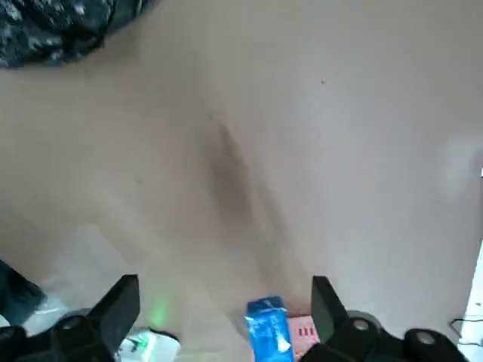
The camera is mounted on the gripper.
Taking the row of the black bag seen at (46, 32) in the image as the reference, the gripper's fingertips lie below it.
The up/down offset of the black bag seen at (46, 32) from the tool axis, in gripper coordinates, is 9 in up.
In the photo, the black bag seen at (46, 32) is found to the left of the gripper.
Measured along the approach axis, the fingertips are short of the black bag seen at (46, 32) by 11 in.
